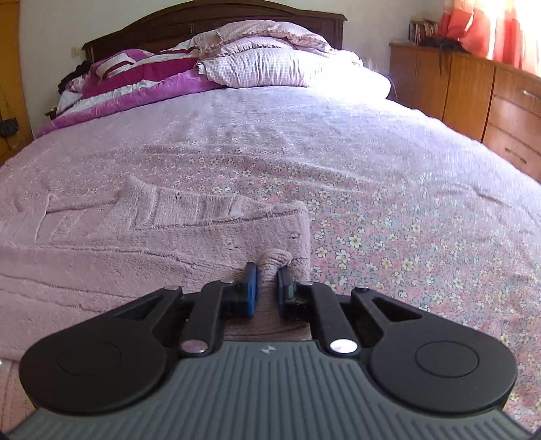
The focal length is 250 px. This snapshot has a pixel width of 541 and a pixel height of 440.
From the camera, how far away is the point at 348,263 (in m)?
0.179

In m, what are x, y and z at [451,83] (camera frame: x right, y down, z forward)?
(1.159, -0.815, 1.141)

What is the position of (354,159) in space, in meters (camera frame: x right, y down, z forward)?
(0.120, -0.075, 0.341)

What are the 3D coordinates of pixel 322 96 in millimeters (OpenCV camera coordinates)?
(191, -413, 829)

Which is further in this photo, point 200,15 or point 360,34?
point 360,34

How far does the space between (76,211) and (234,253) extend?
0.214 m

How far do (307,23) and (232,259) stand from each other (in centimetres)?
204.1

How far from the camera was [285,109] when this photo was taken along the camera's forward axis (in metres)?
0.622

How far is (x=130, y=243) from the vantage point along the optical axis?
0.181 metres

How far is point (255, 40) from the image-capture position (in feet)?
3.199

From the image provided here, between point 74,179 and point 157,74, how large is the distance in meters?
1.216

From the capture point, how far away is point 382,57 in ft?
5.765

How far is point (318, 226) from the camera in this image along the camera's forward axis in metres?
0.213

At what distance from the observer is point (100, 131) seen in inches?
24.02

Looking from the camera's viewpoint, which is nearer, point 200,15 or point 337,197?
point 337,197

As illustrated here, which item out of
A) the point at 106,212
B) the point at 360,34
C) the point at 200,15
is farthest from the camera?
the point at 360,34

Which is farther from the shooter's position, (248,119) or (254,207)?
(248,119)

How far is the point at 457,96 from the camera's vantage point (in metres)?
1.124

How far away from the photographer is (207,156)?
0.335m

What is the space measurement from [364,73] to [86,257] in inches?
50.56

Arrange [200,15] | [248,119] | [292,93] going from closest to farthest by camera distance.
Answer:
[248,119]
[292,93]
[200,15]

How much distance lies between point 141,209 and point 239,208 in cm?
10.0

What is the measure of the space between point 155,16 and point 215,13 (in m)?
0.462
